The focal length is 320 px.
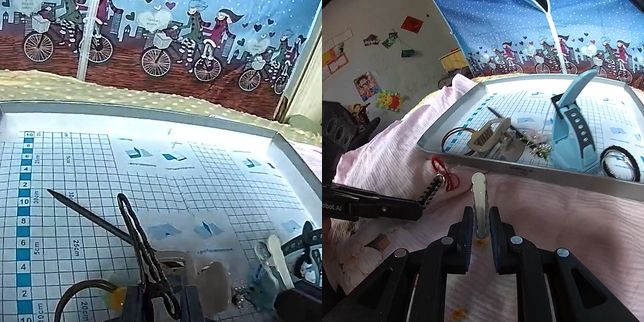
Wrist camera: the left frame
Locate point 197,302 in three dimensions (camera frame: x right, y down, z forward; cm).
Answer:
(1.2, 4.7, 9.7)

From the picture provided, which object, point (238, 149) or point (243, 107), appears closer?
point (238, 149)

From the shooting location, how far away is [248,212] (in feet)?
0.974

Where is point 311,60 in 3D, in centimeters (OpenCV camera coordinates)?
(60.2, -43.0, 112.9)

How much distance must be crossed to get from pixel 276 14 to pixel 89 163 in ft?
3.045

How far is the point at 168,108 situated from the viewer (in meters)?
0.441

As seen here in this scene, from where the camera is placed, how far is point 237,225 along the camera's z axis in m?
0.279

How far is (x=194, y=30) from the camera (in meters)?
0.915

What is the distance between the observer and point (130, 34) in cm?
89.0

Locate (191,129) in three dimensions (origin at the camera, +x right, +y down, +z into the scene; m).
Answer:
(0.035, -0.037, 0.363)

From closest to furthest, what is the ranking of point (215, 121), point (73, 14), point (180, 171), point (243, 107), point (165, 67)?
point (180, 171), point (215, 121), point (73, 14), point (165, 67), point (243, 107)

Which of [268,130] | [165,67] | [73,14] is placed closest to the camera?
[268,130]

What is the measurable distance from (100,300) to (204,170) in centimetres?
18.5

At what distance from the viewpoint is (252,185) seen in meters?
0.334

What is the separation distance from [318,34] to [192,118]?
3.354ft

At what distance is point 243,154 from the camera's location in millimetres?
387

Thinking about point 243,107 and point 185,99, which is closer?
point 185,99

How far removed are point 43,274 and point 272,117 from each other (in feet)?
3.995

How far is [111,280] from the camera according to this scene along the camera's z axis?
197 mm

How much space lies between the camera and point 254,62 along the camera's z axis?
1.033 m

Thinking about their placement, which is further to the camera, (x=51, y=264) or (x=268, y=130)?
(x=268, y=130)

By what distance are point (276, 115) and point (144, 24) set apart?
681 millimetres

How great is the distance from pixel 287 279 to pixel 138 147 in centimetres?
21.2
